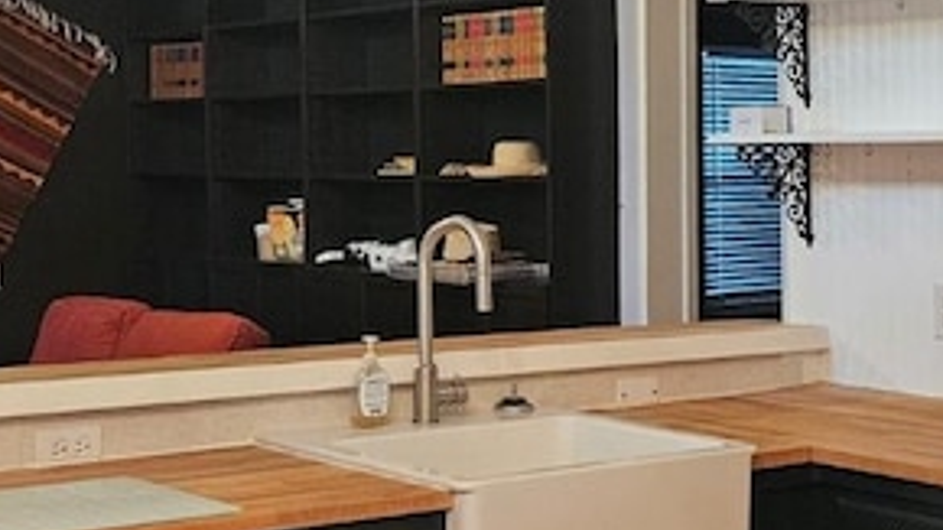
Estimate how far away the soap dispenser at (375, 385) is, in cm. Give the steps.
Edge pixels: (372, 336), (372, 425)
Physical size ≈ 15.7 cm
Size in the image = 425 − 336 = 89 px
Focal length ≈ 1920 px
Depth = focal length × physical size / size in the image = 1920 × 15.7 / 89 = 338.7 cm
